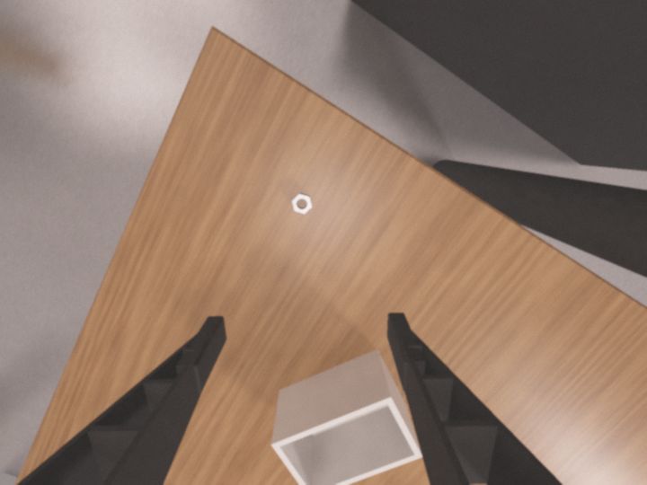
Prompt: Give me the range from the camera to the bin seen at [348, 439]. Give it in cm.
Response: The depth is 28.8 centimetres.

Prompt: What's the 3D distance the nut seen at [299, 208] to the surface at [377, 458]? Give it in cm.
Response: Around 20.7 centimetres, point to point.

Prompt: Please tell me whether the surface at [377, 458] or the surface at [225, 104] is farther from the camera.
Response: That would be the surface at [377, 458].

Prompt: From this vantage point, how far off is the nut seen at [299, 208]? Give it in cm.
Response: Its depth is about 24.1 centimetres.

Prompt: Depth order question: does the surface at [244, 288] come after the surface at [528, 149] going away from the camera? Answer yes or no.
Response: no

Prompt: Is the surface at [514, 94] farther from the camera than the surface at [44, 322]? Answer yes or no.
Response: no

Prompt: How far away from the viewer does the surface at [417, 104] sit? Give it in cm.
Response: 89.0 centimetres from the camera.

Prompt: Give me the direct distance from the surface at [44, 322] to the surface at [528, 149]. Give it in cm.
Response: Just about 160.3 centimetres.

